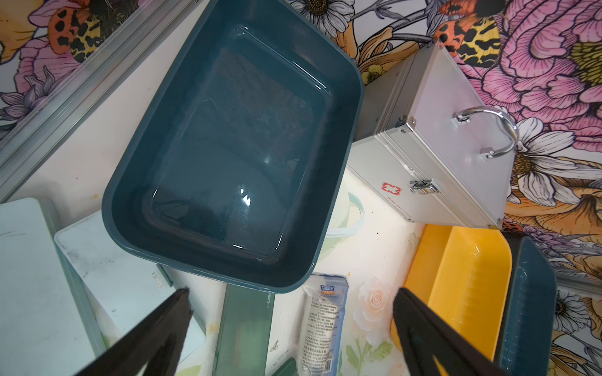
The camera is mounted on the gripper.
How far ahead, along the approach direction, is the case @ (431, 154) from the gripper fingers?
Roughly 20.1 centimetres ahead of the tips.

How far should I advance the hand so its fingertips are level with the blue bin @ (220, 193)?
Roughly 20.5 centimetres.

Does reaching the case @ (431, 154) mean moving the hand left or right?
Right, as far as I can tell.

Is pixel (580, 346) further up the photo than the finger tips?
No.

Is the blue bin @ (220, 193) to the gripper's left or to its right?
Left, as far as I can tell.

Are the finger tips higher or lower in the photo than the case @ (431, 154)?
In the photo, the finger tips appear lower than the case @ (431, 154).

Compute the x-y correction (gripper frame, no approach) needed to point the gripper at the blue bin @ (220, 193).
Move the gripper 10.7 centimetres left and 6.5 centimetres down.

